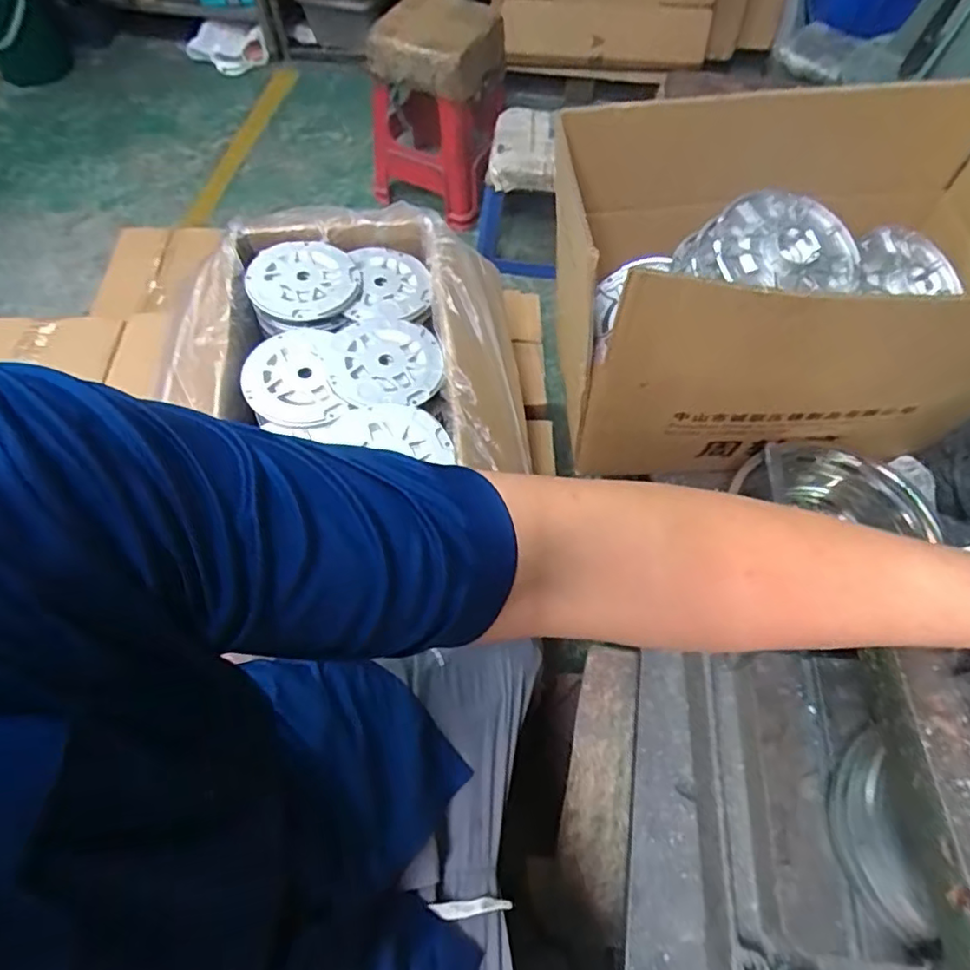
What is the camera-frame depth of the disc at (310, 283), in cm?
78.6
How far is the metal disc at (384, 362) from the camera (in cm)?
72.9
